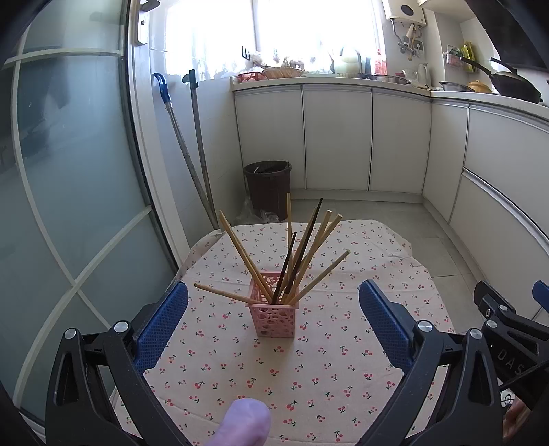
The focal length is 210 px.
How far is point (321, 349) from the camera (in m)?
0.304
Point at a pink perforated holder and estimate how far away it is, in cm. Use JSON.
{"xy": [273, 321], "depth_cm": 30.7}
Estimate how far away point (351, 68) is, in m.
1.162
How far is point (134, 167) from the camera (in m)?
0.366
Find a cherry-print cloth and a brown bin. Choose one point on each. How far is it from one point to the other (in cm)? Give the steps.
Cherry-print cloth: pixel (325, 383), depth ≈ 24.9 cm
Brown bin: pixel (267, 178), depth ≈ 101.8 cm
Gap across the image ≈ 47.6 cm
Depth gap = 101.8 − 24.9 = 76.9 cm
Straight-line distance = √(gap across the image² + depth gap²) = √(47.6² + 76.9²) = 90.4 cm
